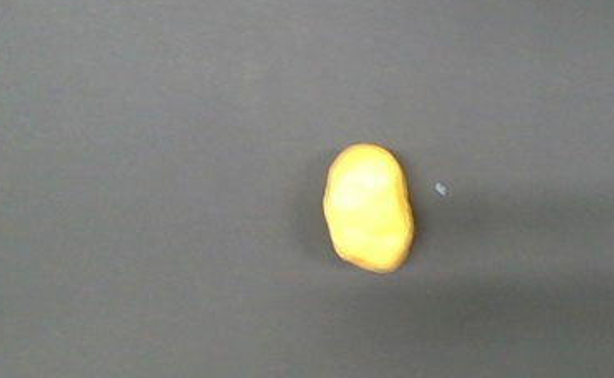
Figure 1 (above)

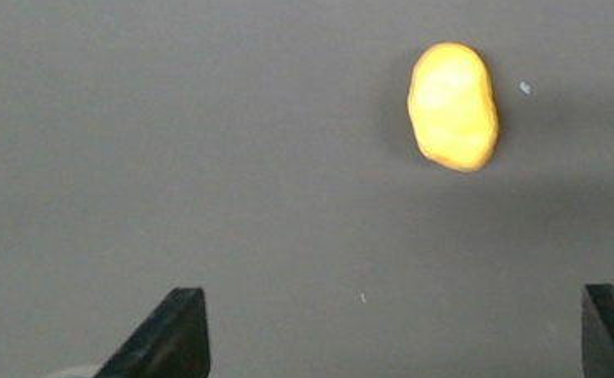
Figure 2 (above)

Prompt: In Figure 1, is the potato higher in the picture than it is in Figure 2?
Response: no

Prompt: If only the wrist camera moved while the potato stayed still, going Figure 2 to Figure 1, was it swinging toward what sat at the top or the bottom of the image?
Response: the top

